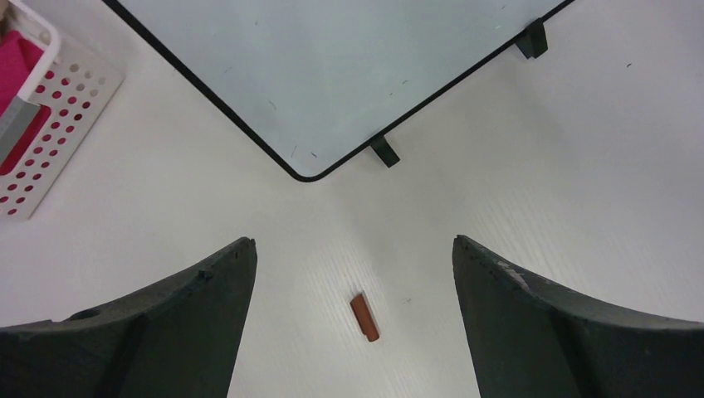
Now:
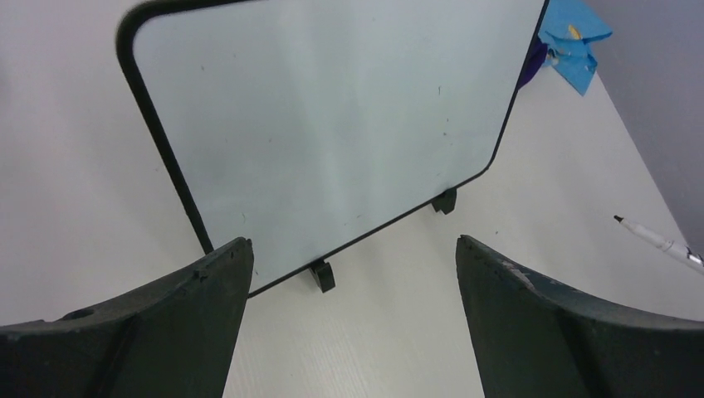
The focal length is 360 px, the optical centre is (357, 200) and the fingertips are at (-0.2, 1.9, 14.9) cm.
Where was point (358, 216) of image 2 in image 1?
[404, 82]
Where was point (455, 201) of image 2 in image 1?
[545, 38]
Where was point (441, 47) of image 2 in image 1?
out of view
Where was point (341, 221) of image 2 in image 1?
[386, 92]
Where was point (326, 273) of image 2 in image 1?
[385, 149]
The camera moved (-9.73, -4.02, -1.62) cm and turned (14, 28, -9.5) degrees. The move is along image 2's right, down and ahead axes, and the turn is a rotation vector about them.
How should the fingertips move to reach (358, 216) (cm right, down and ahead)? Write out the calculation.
Same point in image 1: (404, 82)
Lens distortion: small
Without the rotation = (404, 82) rotated by (-14, -28, 9.5) degrees = (236, 166)
Parallax in x = 236 - 358 = -122 px
Pixels from centre = 236 - 357 = -121 px
Depth = (focal length · move right - pixels from centre · move ahead) / parallax = (360 · (-9.73) - (-121) · (-1.62)) / (-122) = (-3502.8 - 196.02) / (-122) = -3698.82 / (-122) = 30.3 cm
Right of the camera = (x - centre x) · depth / focal length = (358 - 357) · 30.3 / 360 = 0.1 cm
Down from the camera = (y - centre y) · depth / focal length = (216 - 200) · 30.3 / 360 = 1.3 cm
Offset = (right, down, depth) - fingertips = (0.1, 1.3, 30.3) - (-0.2, 1.9, 14.9) = (0.3, -0.6, 15.4) cm
Between the fingers? no
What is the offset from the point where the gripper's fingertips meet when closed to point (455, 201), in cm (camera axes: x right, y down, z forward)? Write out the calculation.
Same point in image 1: (545, 38)
Lens distortion: small
Without the rotation = (545, 38) rotated by (-14, -28, 9.5) degrees = (362, 162)
Parallax in x = 362 - 455 = -93 px
Pixels from centre = 362 - 357 = 5 px
Depth = (focal length · move right - pixels from centre · move ahead) / parallax = (360 · (-9.73) - 5 · (-1.62)) / (-93) = (-3502.8 - (-8.1)) / (-93) = -3494.7 / (-93) = 37.6 cm
Right of the camera = (x - centre x) · depth / focal length = (455 - 357) · 37.6 / 360 = 10.2 cm
Down from the camera = (y - centre y) · depth / focal length = (201 - 200) · 37.6 / 360 = 0.1 cm
Offset = (right, down, depth) - fingertips = (10.2, 0.1, 37.6) - (-0.2, 1.9, 14.9) = (10.4, -1.8, 22.7) cm
Between the fingers? no
